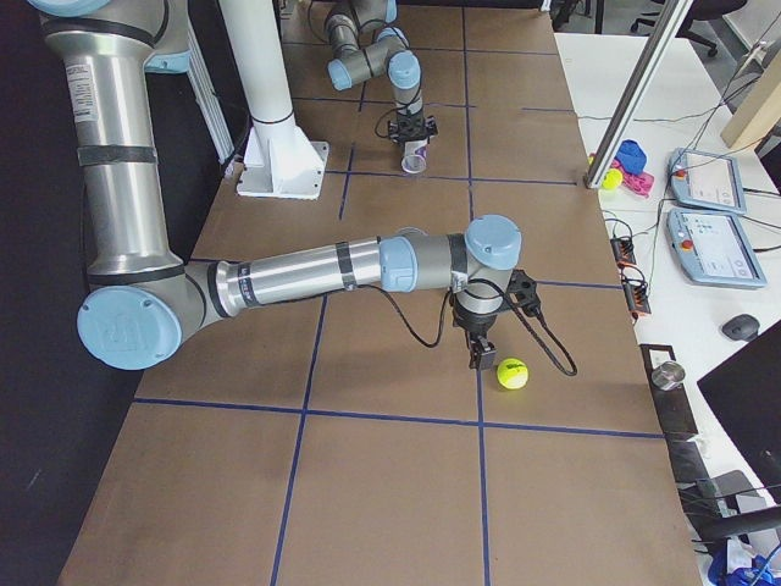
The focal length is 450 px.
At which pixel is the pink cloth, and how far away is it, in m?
(643, 182), 1.580 m
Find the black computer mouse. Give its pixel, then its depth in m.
(743, 327), 1.229 m
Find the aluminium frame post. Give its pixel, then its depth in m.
(630, 109), 1.201 m
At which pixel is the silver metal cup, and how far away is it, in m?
(669, 375), 1.083 m
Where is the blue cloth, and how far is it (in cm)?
(631, 156), 164.7 cm
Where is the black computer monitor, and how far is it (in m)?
(743, 392), 0.891 m
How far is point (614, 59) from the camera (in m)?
2.082
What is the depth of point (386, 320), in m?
1.158
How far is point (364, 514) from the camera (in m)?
0.904
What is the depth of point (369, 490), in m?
0.929
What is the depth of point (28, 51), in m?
0.744
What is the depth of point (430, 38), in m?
1.981
